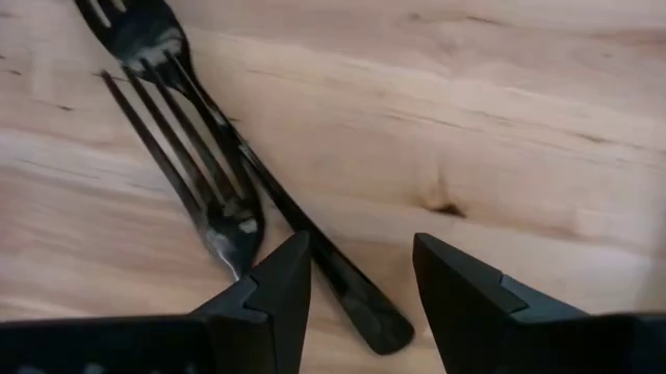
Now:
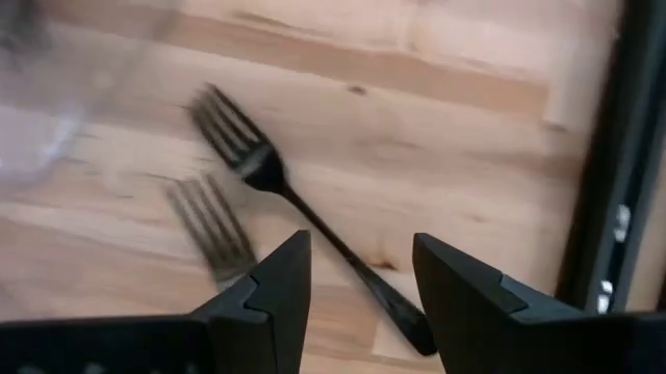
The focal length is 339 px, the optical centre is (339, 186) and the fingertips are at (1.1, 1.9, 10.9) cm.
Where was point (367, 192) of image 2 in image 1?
[424, 97]
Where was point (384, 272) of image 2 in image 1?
[444, 221]
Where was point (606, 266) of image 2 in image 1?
out of view
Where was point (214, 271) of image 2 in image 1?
[194, 217]
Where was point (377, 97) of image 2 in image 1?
out of view
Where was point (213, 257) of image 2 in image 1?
[193, 197]
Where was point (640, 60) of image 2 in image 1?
out of view
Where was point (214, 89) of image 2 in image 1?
out of view
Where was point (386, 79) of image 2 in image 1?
out of view
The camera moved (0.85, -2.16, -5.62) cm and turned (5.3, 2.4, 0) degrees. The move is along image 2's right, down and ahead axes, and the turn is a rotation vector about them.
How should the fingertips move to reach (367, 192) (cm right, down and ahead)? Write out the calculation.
In image 1: (424, 97)
Lens distortion: small
Without the rotation = (424, 97) rotated by (-5.3, -2.4, 0) degrees = (408, 130)
Parallax in y = 130 - 192 = -62 px
Pixels from centre = 130 - 186 = -56 px
Depth = (focal length * move down - pixels from centre * move ahead) / parallax = (339 * (-2.16) - (-56) * (-5.62)) / (-62) = (-732.24 - 314.72) / (-62) = -1046.96 / (-62) = 16.9 cm
Right of the camera = (x - centre x) * depth / focal length = (367 - 339) * 16.9 / 339 = 1.4 cm
Down from the camera = (y - centre y) * depth / focal length = (192 - 186) * 16.9 / 339 = 0.3 cm
From the fingertips = (right, down, depth) - fingertips = (1.4, 0.3, 16.9) - (1.1, 1.9, 10.9) = (0.3, -1.6, 6.0) cm
Between the fingers? no
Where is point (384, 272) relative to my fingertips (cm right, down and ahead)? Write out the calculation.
In image 1: (444, 221)
Lens distortion: small
Without the rotation = (444, 221) rotated by (-5.3, -2.4, 0) degrees = (430, 252)
Parallax in x = 430 - 384 = 46 px
Pixels from centre = 430 - 339 = 91 px
Depth = (focal length * move right - pixels from centre * move ahead) / parallax = (339 * 0.85 - 91 * (-5.62)) / 46 = (288.15 - (-511.42)) / 46 = 799.57 / 46 = 17.4 cm
Right of the camera = (x - centre x) * depth / focal length = (384 - 339) * 17.4 / 339 = 2.3 cm
Down from the camera = (y - centre y) * depth / focal length = (272 - 186) * 17.4 / 339 = 4.4 cm
From the fingertips = (right, down, depth) - fingertips = (2.3, 4.4, 17.4) - (1.1, 1.9, 10.9) = (1.2, 2.5, 6.5) cm
Between the fingers? no
